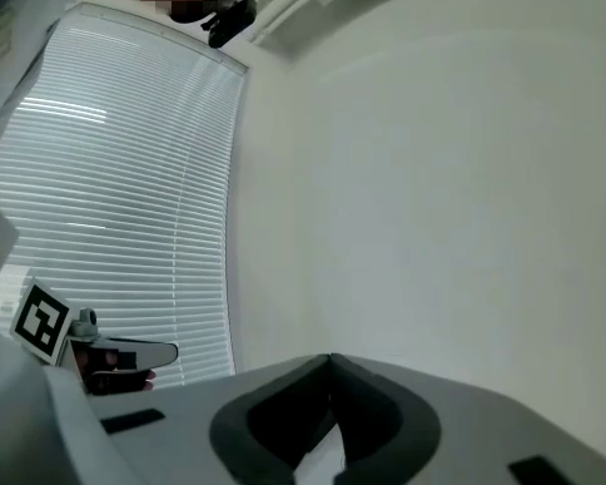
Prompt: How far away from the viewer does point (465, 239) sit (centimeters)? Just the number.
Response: 35.5

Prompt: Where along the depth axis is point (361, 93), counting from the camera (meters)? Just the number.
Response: 0.651

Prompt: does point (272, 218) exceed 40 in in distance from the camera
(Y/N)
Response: N

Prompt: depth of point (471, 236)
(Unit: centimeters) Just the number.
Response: 34.5

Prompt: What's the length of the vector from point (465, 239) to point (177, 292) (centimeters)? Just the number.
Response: 77.3

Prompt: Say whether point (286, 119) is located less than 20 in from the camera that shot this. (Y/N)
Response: N

